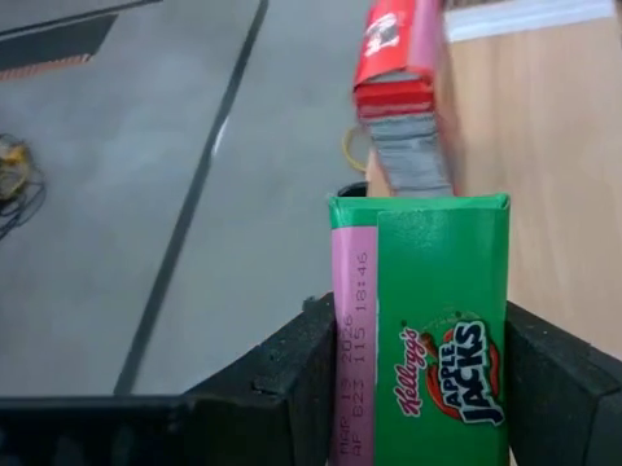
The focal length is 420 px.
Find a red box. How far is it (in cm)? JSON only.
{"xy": [402, 96], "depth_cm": 19.6}
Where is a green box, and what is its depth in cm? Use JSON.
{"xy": [429, 343], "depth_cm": 8.6}
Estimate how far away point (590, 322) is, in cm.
23.6
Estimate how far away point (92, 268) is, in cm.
176.3
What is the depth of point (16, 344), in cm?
166.8
